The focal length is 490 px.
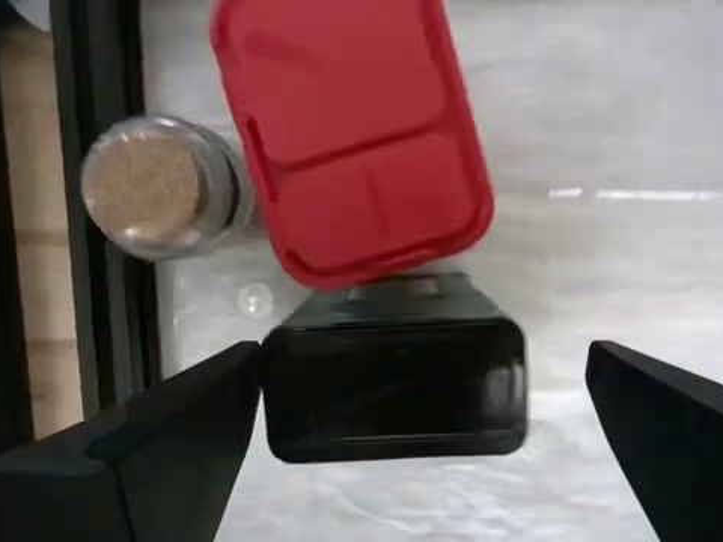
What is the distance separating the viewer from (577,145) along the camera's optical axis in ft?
0.572

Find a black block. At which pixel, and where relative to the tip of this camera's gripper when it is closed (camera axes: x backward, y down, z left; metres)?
(393,383), offset (0.007, 0.003, 0.008)

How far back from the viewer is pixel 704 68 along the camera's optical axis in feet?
0.550

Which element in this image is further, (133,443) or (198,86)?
(198,86)

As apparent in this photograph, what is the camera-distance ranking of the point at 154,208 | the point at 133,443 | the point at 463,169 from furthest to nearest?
the point at 154,208, the point at 463,169, the point at 133,443

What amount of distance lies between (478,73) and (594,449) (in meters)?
0.150

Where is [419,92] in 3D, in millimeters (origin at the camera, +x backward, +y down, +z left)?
(-99, -36, -12)

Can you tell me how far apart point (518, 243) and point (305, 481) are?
0.127m

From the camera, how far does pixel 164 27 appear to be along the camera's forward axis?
0.608 ft

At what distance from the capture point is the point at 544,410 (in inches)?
7.32

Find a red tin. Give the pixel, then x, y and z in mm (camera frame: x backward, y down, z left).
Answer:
(350,137), at (-101, -27, 2)

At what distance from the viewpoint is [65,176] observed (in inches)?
7.11

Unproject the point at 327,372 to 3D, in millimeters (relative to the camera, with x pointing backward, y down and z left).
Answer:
(-103, 21, 7)

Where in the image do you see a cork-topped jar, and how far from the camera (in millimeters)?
(154, 185), 131 millimeters

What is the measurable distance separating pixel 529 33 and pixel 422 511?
0.614ft

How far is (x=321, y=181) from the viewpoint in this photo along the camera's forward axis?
0.103 m

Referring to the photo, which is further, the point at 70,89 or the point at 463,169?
the point at 70,89

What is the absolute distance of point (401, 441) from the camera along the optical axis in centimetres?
10.3

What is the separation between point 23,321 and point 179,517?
170mm

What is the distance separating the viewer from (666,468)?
79 millimetres
